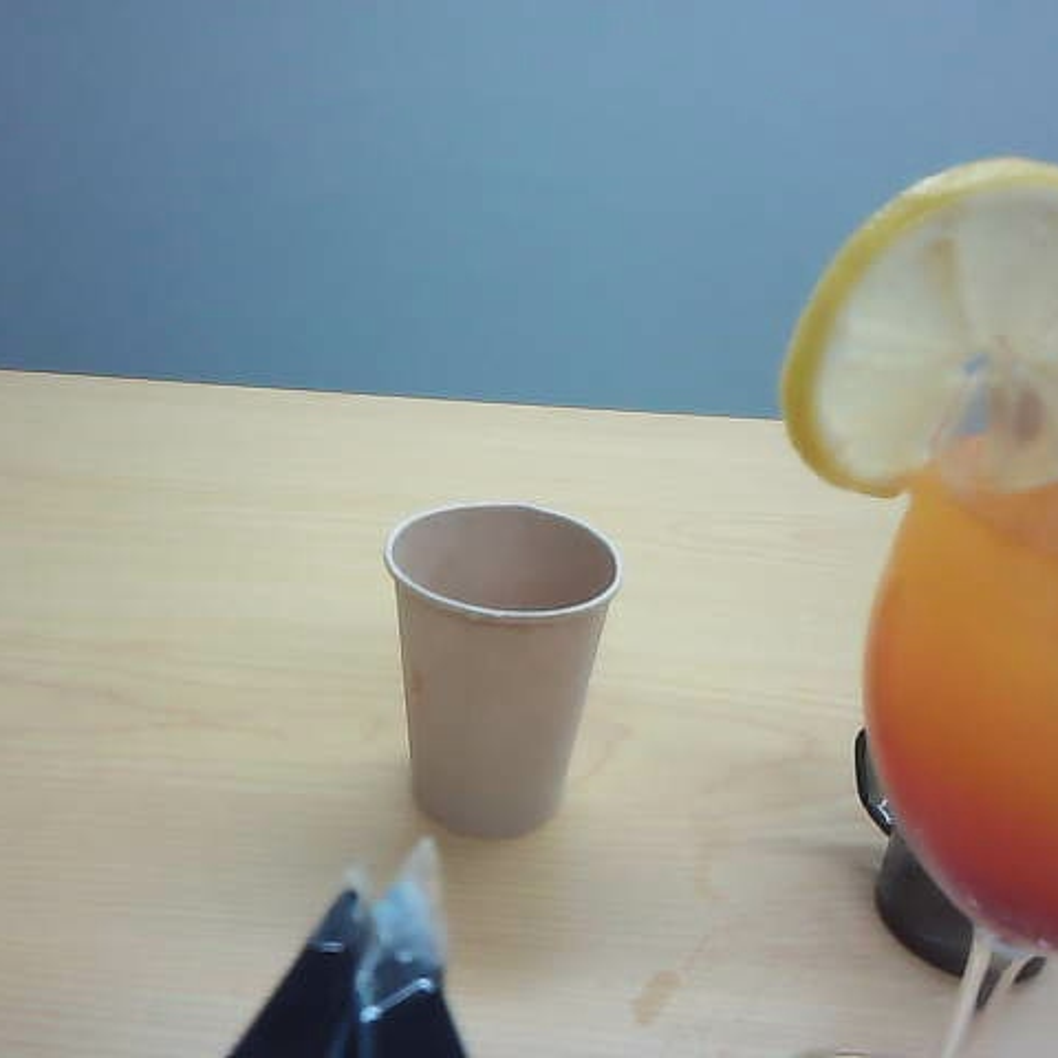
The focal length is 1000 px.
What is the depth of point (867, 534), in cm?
54.9
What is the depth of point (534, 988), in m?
0.281
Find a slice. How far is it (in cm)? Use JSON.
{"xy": [966, 320], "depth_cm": 15.2}
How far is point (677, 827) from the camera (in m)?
0.340
